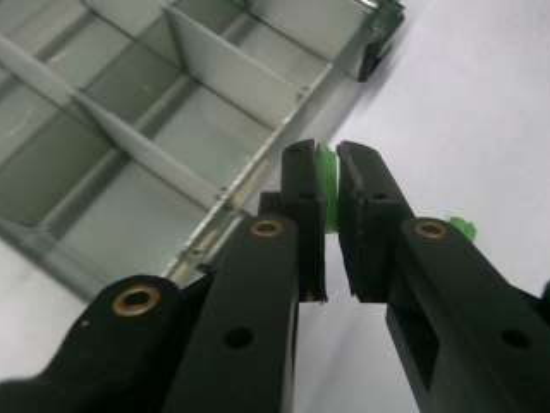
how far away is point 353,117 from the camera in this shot approximately 7.1 inches
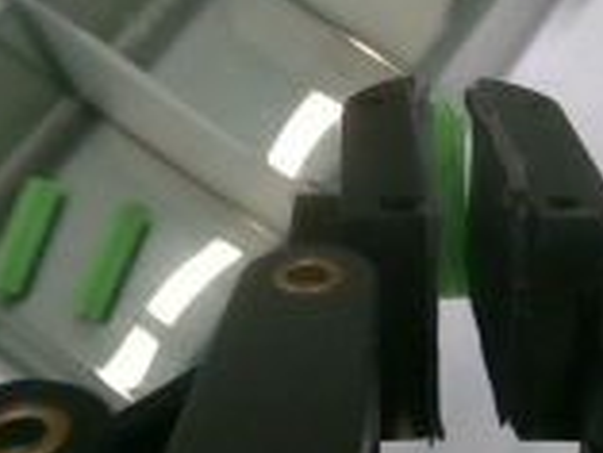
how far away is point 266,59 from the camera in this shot approximately 7.5 inches
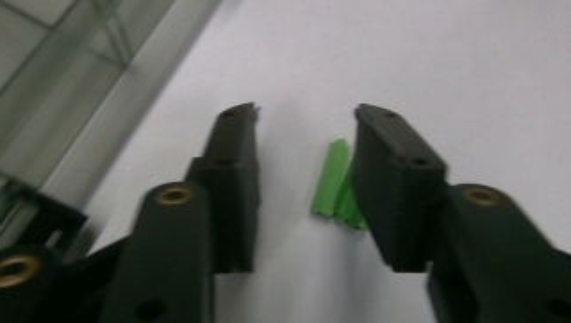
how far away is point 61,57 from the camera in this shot approximately 3.4 inches
